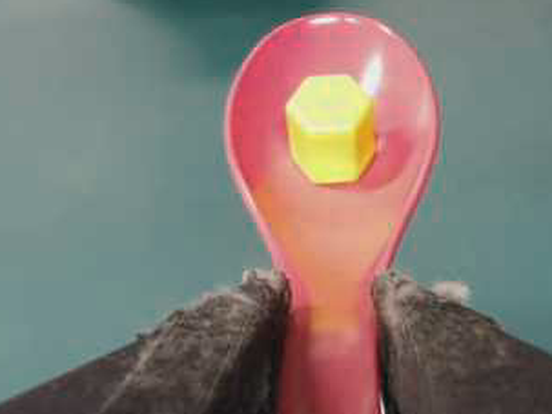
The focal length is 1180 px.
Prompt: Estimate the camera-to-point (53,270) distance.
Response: ~47.0 centimeters

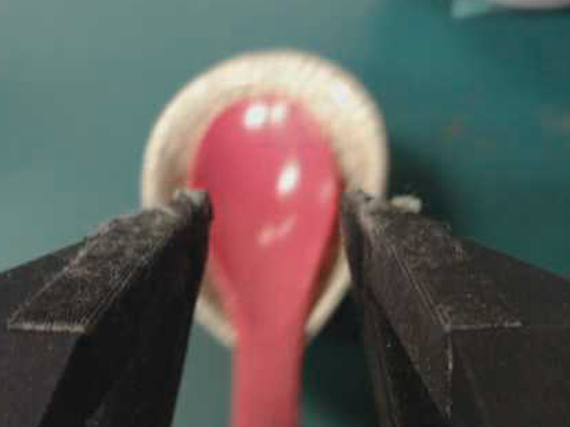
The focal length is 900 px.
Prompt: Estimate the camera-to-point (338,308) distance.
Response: ~23.0 centimeters

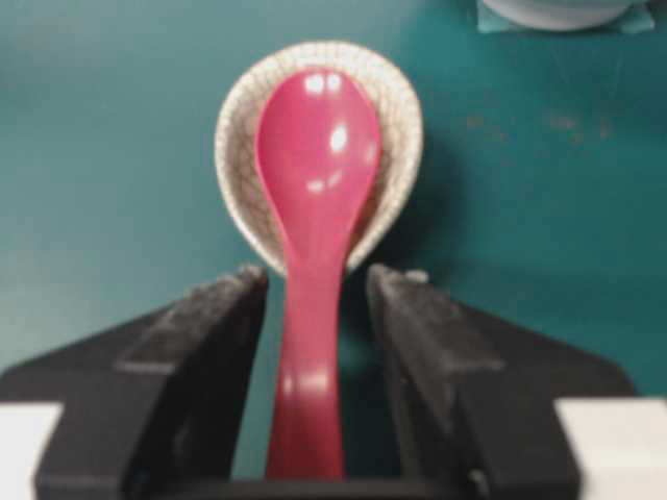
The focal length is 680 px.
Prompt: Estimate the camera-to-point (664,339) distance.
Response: ~18.8 centimeters

